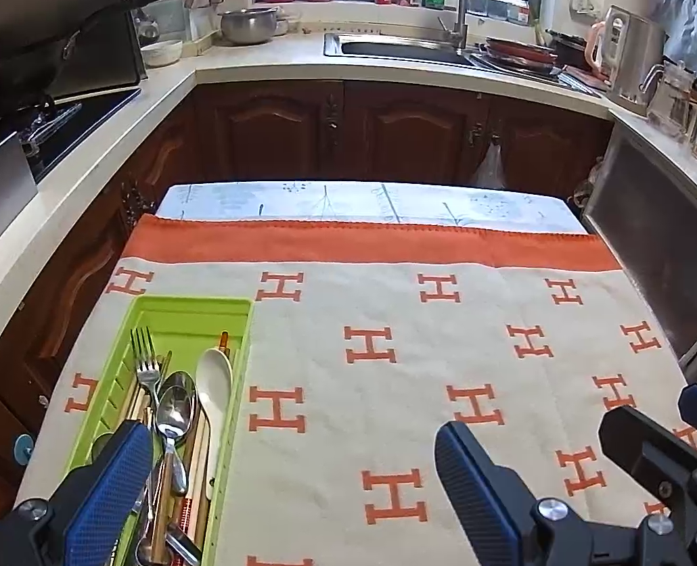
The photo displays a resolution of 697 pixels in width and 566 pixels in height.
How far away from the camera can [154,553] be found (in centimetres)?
21.1

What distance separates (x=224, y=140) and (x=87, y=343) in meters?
0.74

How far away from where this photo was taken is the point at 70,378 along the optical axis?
0.32m

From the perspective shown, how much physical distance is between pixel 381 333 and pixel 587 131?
0.95m

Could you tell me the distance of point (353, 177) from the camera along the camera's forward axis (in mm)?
1044

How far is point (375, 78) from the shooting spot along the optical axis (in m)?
0.88

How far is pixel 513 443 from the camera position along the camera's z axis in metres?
0.32

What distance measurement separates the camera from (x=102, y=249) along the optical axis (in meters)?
0.53

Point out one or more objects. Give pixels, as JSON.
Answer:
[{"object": "orange-and-cream blanket", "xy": [438, 416]}]

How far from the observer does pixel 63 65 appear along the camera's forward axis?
1.741ft

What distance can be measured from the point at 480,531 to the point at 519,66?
124.5cm

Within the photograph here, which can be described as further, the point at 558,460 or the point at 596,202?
the point at 596,202

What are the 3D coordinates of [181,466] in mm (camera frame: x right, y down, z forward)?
(-123, 138, 272)

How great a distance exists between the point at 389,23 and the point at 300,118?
65.3 cm

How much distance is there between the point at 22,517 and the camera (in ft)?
0.18

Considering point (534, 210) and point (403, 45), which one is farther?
point (403, 45)

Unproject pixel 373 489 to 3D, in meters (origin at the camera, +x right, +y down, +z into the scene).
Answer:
(0.022, 0.154, 0.286)
